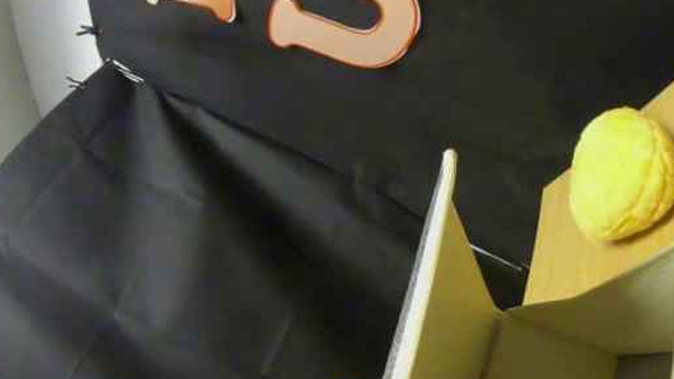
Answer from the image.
Length of the straight line joining the point at (64, 127) and the yellow ball-like toy at pixel (626, 173)? Reply in plain English.
Answer:
From the point at (64, 127) to the yellow ball-like toy at pixel (626, 173) it is 146.5 cm.
how far apart the point at (403, 25) and the point at (24, 163)
Reply in plain English.
Answer:
The actual distance between the point at (403, 25) and the point at (24, 163) is close to 119.0 cm.
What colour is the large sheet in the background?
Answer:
The large sheet is black.
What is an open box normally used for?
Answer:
Holding or storing things
How far from the camera would you say the point at (285, 299) is? Reply in plain English.
Answer:
Along the camera's viewing axis, the point at (285, 299) is 94.5 cm out.
I want to know how far the yellow ball-like toy at pixel (626, 173) is from the camera. Reply in plain English.
Answer:
As far as I can tell, the yellow ball-like toy at pixel (626, 173) is 40.1 cm from the camera.
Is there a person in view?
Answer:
No, nobody is visible
